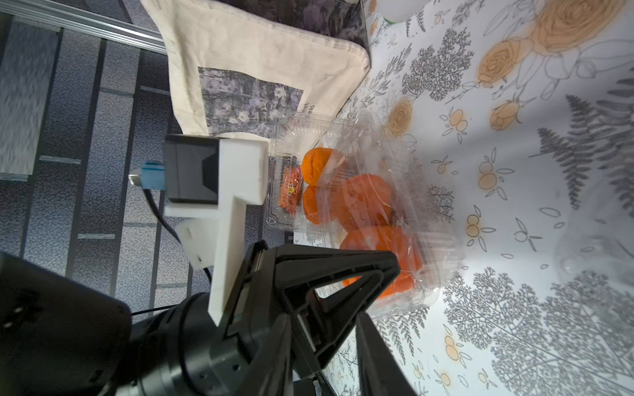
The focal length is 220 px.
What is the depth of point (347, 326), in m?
0.137
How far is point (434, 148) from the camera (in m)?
0.215
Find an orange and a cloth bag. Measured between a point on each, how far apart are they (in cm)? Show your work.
Orange: at (315, 158), depth ≈ 33.1 cm
Cloth bag: at (249, 66), depth ≈ 34.6 cm
Gap in the image plane ≈ 17.2 cm
Depth gap = 34.6 - 33.1 = 1.5 cm
Distance = √(gap in the image plane² + depth gap²) = √(17.2² + 1.5²) = 17.3 cm
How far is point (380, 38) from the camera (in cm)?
31.1
